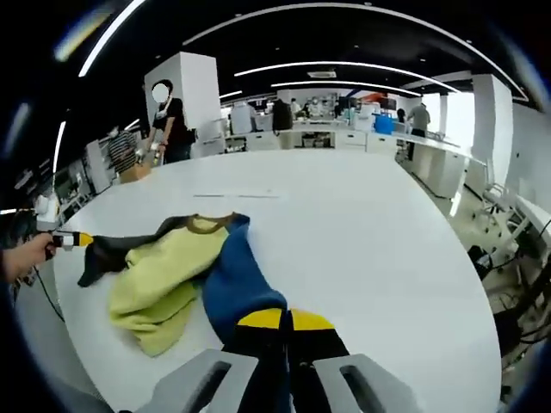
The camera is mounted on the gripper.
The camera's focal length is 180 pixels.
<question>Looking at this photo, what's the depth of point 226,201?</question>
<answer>approximately 47.7 centimetres</answer>
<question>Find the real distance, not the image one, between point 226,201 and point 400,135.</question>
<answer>approximately 255.5 centimetres</answer>
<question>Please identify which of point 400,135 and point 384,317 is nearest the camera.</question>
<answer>point 384,317</answer>
